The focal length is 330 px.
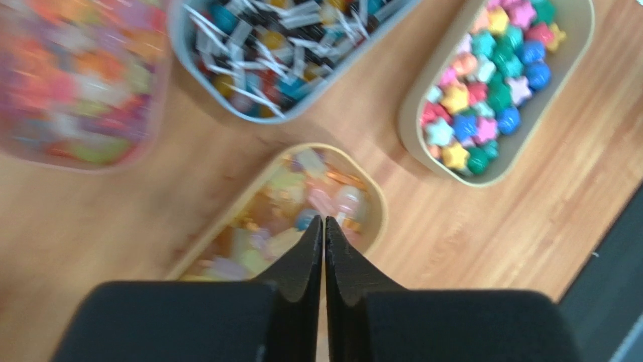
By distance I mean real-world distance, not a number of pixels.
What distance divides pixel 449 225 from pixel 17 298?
36.2 centimetres

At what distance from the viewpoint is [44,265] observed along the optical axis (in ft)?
0.79

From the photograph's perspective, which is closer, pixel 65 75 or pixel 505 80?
pixel 65 75

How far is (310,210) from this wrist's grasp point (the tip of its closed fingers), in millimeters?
119

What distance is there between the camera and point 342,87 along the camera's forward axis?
0.27 m

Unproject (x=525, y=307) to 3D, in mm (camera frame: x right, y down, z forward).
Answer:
(20, 12, 32)

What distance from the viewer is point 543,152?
333 mm

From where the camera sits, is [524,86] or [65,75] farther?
[524,86]

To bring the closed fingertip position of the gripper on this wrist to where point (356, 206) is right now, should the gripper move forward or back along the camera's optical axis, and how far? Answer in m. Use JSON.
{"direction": "forward", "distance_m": 0.120}

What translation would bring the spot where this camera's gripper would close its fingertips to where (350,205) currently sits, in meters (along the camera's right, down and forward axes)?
(0.021, -0.001, 0.119)

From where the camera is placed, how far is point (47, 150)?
0.697ft

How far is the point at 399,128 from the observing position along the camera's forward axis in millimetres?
282

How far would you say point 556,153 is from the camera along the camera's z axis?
337 mm

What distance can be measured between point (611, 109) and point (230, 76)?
1.278 feet

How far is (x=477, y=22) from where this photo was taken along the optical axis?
0.27 meters

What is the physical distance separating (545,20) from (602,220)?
9.23 inches

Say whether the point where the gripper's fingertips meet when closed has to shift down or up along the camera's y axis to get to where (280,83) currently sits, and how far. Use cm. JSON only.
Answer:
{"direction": "up", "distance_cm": 9.3}

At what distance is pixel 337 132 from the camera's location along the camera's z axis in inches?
10.98

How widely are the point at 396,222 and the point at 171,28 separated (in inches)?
9.17

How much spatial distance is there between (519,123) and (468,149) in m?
0.05

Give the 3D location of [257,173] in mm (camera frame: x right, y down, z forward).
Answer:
(-56, -9, 267)

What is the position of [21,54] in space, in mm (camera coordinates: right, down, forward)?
(-190, -81, 201)

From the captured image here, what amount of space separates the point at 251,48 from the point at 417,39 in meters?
0.14

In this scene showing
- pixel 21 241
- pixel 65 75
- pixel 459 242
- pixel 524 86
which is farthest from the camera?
pixel 459 242

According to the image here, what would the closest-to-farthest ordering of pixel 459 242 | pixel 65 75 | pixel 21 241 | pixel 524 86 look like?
pixel 65 75, pixel 21 241, pixel 524 86, pixel 459 242

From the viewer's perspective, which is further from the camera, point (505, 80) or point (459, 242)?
point (459, 242)

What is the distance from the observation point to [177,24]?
199mm
